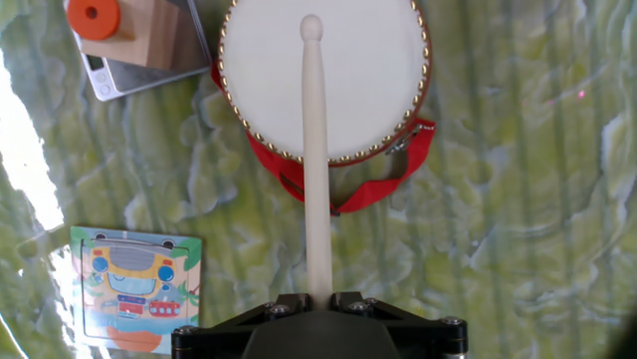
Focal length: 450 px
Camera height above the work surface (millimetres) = 475
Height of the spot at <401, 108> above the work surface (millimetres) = 111
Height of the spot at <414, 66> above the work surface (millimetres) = 110
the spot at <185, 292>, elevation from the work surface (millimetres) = 0
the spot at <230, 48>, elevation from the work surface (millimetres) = 111
